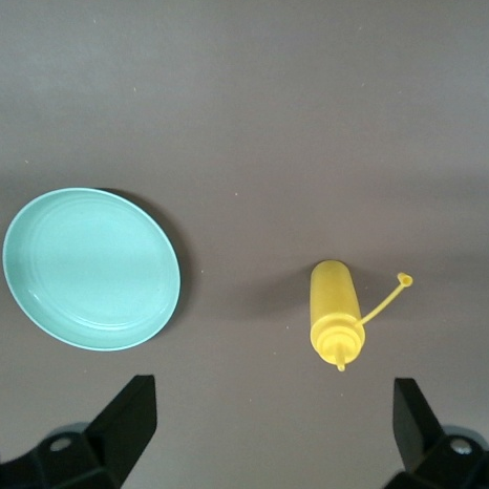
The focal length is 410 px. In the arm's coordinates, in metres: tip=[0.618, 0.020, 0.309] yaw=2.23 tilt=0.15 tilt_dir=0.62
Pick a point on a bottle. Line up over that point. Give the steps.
Bottle: pixel (334, 312)
Going straight down, the gripper lands at: (293, 218)
Offset right in the picture ≈ 0.037 m
Offset up in the picture ≈ -0.057 m
Picture right, in the arm's axes = (cos(yaw), sin(yaw)) = (cos(2.23), sin(2.23)) = (-0.612, 0.790)
Picture up, in the arm's axes = (-sin(yaw), cos(yaw)) = (-0.790, -0.612)
Move = offset right * picture right + offset up * picture up = 0.037 * (-0.612, 0.790) + (-0.057) * (-0.790, -0.612) = (0.022, 0.064) m
Target = tip + move = (0.618, 0.020) + (0.022, 0.064) = (0.640, 0.084) m
Distance to move = sqrt(0.022^2 + 0.064^2) = 0.068 m
Lined up before the move (within 0.02 m)? 0.068 >= 0.02, so no
